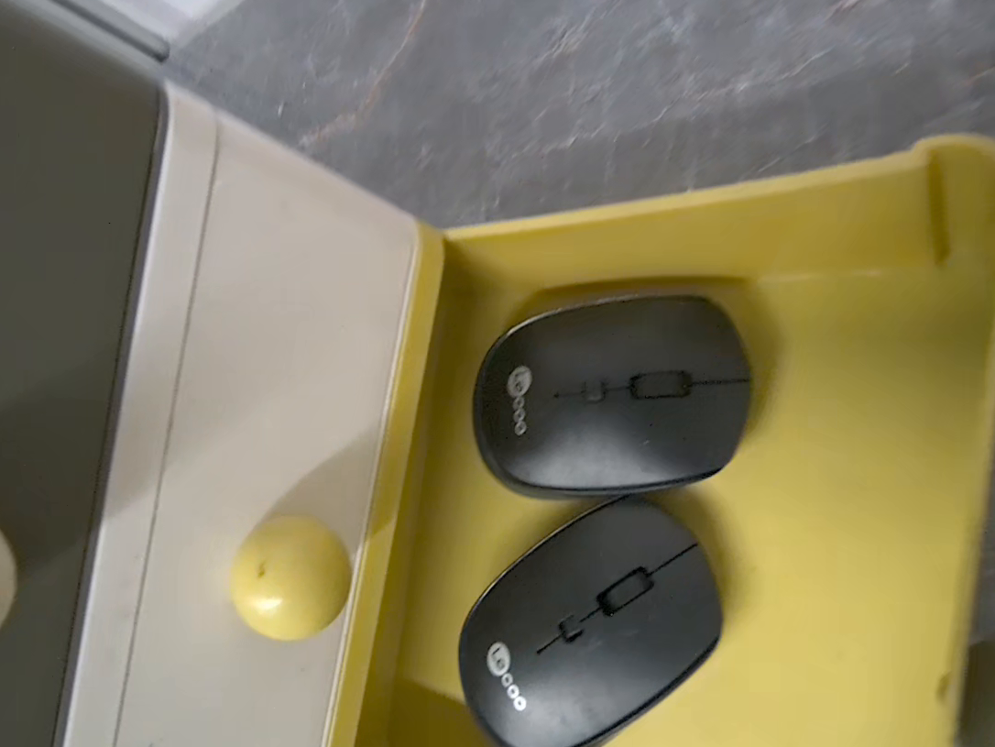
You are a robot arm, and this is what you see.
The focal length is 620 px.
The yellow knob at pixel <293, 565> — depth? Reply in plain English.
From the look of it, the yellow knob at pixel <293, 565> is 148 mm from the camera.
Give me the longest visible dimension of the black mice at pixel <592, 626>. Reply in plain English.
The longest visible dimension of the black mice at pixel <592, 626> is 86 mm.
